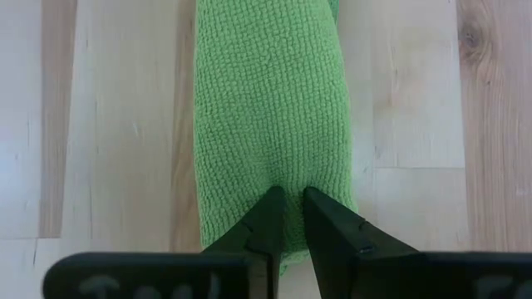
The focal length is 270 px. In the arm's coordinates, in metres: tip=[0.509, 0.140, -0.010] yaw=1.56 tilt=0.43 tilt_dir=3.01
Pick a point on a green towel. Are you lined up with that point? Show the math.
Green towel: at (272, 136)
Going straight down, the gripper lands at: (292, 196)
Gap right in the image ≈ -0.009 m
Gap up in the image ≈ 0.024 m
Image right, in the arm's axes = (cos(yaw), sin(yaw)) = (cos(1.56), sin(1.56)) = (0.011, 1.000)
Image up, in the arm's axes = (-sin(yaw), cos(yaw)) = (-1.000, 0.011)
Move = gap right × image right + gap up × image up = -0.009 × (0.011, 1.000) + 0.024 × (-1.000, 0.011) = (-0.024, -0.009) m
Target = tip + move = (0.509, 0.140) + (-0.024, -0.009) = (0.485, 0.131) m
Distance to move = √((-0.024)² + (-0.009)²) = 0.026 m
Lined up (within 0.02 m)? 0.026 ≥ 0.02, so no
